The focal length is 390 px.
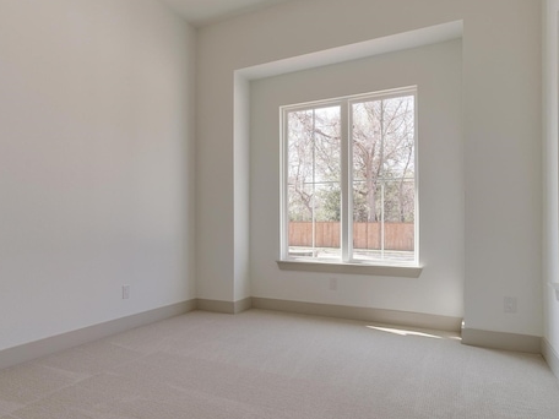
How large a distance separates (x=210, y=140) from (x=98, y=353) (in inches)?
98.2

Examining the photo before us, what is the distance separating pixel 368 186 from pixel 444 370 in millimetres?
1956

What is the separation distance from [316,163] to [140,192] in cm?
188

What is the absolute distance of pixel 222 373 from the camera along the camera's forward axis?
2430 millimetres

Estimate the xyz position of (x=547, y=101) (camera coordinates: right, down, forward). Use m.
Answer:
(1.88, -0.76, 2.89)

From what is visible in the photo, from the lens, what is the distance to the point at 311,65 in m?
4.18

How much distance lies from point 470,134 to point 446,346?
5.50 ft

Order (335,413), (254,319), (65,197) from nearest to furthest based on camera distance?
(335,413), (65,197), (254,319)

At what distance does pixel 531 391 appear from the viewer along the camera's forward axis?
2254 millimetres

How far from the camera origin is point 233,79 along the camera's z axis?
4.25 meters

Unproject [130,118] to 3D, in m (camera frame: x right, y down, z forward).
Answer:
(-1.37, -0.83, 3.53)

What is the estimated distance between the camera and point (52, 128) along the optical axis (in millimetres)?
2801

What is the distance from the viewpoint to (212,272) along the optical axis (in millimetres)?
4248

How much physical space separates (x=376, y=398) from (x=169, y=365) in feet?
4.39

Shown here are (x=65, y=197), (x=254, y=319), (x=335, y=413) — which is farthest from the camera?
(x=254, y=319)

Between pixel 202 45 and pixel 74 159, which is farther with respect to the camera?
pixel 202 45

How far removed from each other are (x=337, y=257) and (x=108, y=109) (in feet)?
8.62

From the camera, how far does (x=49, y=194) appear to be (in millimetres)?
2762

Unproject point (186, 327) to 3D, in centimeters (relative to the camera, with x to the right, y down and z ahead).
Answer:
(-86, 109, 350)

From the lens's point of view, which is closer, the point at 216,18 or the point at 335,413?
the point at 335,413

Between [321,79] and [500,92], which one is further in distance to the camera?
[321,79]

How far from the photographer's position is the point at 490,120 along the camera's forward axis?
3.16 metres

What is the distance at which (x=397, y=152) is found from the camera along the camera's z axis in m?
3.91
